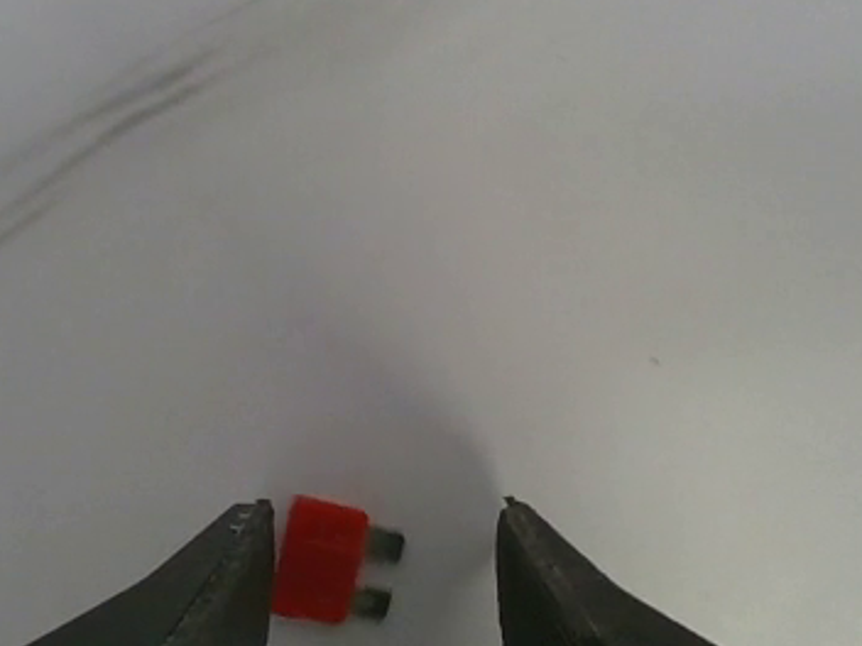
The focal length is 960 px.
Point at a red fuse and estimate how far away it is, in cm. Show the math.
Position in the image: (326, 542)
Edges: (324, 623), (352, 506)
Size in pixels = √((352 − 324)² + (623 − 506)²) = 120 px
True size ≈ 1.9 cm
Depth = focal length × true size / size in pixels = 960 × 1.9 / 120 = 15.2 cm
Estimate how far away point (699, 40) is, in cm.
15.3
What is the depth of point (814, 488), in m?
0.159
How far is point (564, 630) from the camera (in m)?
0.098
